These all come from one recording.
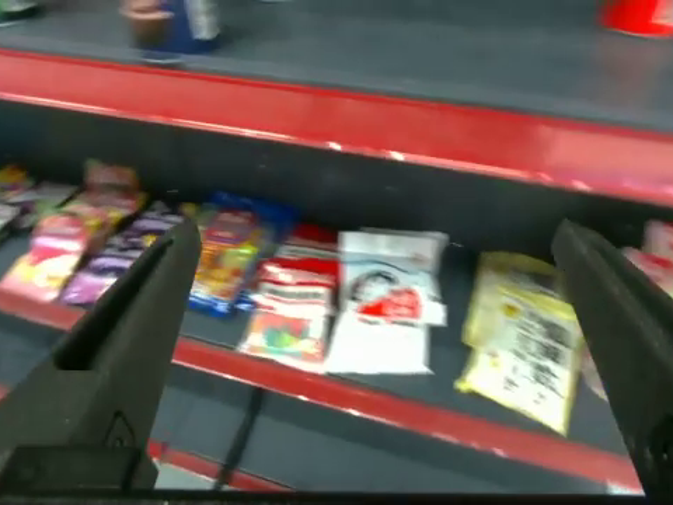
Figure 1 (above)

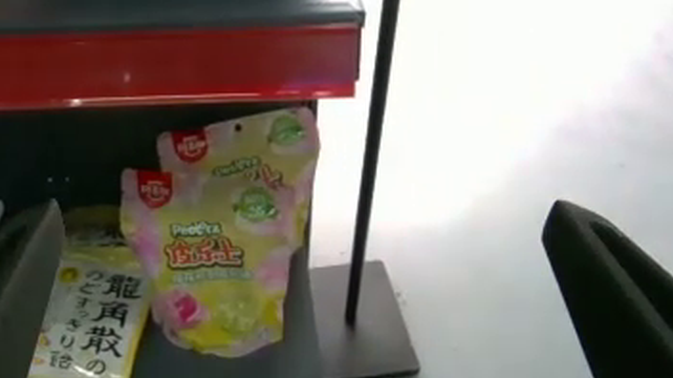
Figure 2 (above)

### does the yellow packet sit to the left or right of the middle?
Left

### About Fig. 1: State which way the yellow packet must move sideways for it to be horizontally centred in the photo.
Left

